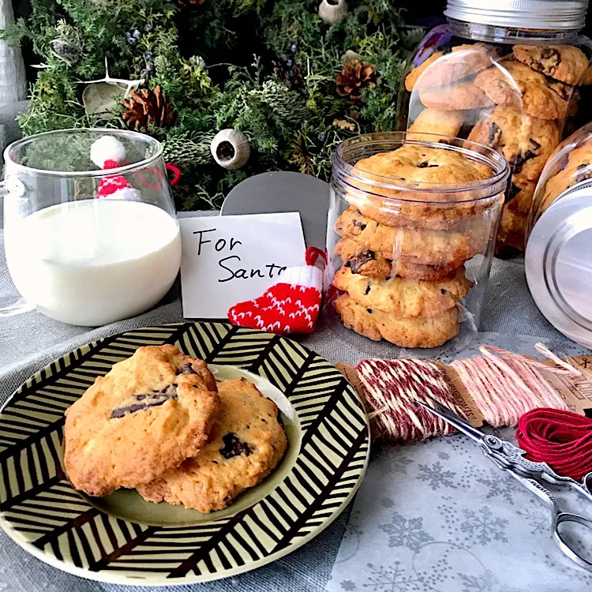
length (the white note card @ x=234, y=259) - 7.8 centimetres.
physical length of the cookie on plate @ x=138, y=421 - 7.2 centimetres.
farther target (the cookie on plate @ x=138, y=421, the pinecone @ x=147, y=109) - The pinecone.
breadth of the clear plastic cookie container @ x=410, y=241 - 8.5 centimetres.
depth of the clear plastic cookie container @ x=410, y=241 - 48.6 centimetres.
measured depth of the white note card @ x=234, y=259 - 56.1 centimetres.
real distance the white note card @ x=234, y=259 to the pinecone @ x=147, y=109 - 13.4 centimetres.
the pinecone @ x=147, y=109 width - 3.2 centimetres.
